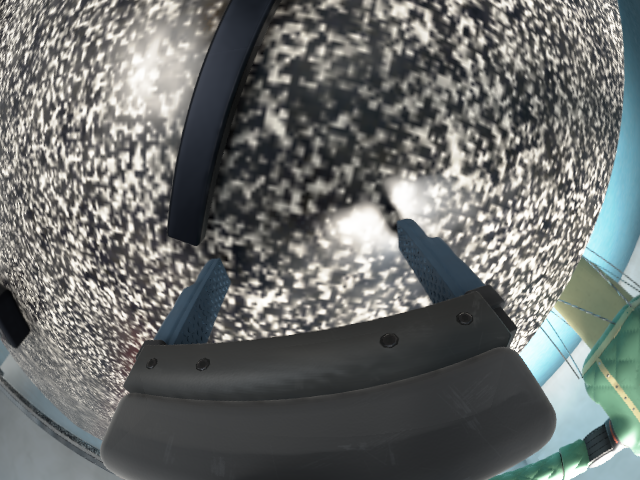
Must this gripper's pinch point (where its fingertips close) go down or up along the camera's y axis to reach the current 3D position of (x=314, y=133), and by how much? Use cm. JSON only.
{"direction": "up", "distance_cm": 6.7}

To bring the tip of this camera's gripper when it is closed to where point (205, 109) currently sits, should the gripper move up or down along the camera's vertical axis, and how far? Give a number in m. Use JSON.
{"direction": "up", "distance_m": 0.074}

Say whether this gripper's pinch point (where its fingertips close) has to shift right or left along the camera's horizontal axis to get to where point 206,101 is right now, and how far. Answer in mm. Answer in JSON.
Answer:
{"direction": "left", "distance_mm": 50}

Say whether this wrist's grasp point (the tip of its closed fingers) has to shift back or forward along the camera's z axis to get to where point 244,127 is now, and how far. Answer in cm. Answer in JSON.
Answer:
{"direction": "back", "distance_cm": 2.7}

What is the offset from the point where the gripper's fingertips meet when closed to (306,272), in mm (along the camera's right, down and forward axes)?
(-2, 14, 16)

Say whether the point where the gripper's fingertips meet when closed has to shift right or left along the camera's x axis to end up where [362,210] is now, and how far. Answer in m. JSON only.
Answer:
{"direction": "right", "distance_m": 0.033}

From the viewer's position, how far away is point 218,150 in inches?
4.67

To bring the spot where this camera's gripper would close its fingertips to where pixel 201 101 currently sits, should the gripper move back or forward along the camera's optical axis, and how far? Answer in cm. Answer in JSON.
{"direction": "back", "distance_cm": 4.8}

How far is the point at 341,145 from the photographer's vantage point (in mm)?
133

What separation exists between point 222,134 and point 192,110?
0.071ft

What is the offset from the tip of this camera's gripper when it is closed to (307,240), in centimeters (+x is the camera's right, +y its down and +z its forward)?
(-0.1, -0.8, 0.6)

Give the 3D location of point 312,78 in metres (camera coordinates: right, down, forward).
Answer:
(-0.004, -0.087, 0.116)

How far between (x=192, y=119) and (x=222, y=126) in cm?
1.8

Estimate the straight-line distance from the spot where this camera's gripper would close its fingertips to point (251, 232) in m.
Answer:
0.038

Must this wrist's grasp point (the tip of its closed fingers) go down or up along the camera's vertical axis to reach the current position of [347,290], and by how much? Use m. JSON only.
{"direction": "down", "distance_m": 0.028}

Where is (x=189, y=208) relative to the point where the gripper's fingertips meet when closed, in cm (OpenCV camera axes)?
(-6.7, -2.6, -2.3)

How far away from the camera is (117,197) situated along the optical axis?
13.6 cm

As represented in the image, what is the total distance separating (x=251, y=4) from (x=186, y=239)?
0.137 m

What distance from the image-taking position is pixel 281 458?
0.110 feet

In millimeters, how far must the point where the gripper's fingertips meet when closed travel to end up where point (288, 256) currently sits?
17
